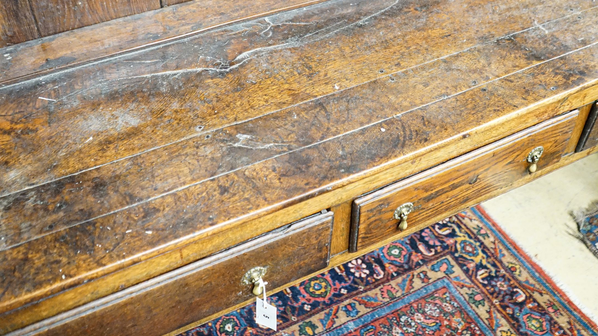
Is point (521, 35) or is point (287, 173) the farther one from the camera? point (521, 35)
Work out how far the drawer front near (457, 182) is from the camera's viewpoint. The depth is 1.51 meters.
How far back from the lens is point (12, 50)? The camera is 1.51 meters from point (12, 50).
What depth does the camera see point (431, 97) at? It's about 1.48 meters away.
